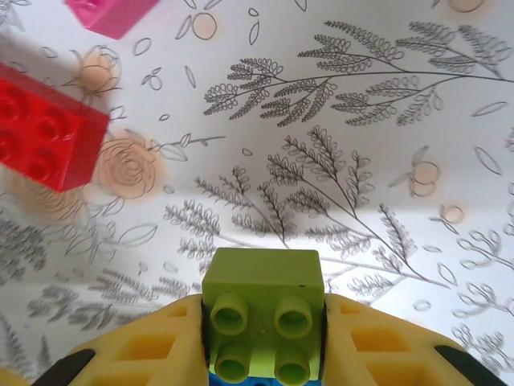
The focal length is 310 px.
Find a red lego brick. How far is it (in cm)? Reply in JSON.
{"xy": [52, 134], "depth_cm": 11.2}
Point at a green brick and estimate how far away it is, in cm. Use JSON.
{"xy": [263, 295], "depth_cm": 8.0}
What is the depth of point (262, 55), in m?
0.115
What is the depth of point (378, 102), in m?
0.114
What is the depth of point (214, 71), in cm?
11.9
